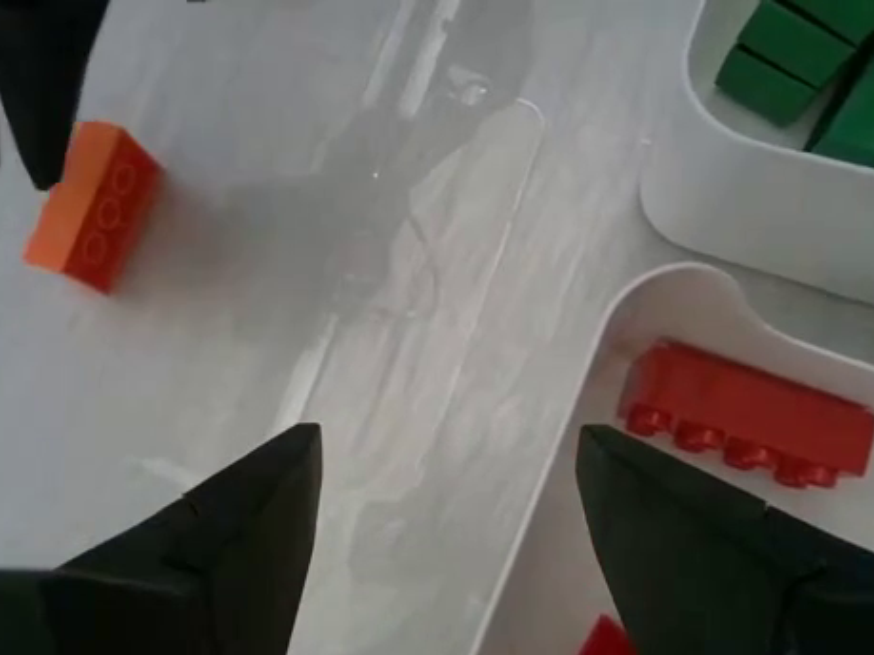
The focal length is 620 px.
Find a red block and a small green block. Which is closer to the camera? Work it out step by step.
Red block: at (791, 429), depth: about 18.2 cm
Small green block: at (753, 82), depth: about 23.0 cm
Compare the depths: 18.2 < 23.0
Answer: red block
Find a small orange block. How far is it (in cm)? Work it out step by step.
Position in the image: (84, 238)
Endpoints: (67, 275), (128, 133)
Apparent size = sqrt((128 - 67)^2 + (275 - 133)^2) = 155 px
Physical size: about 6.3 cm
Distance from the camera = focal length * physical size / apparent size = 620 * 6.3 / 155 = 25.2 cm
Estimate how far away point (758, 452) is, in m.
0.186
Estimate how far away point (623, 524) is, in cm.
8.8
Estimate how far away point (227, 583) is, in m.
0.066
